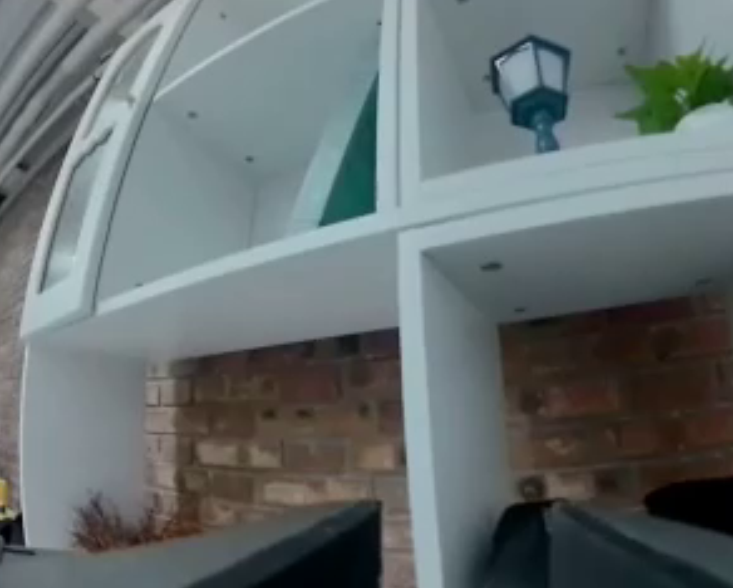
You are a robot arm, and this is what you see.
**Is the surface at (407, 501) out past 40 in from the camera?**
no

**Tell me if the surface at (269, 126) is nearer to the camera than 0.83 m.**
yes

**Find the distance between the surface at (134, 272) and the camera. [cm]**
48.9

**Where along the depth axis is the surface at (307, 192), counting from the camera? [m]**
0.338

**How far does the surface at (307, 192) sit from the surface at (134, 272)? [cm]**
30.1

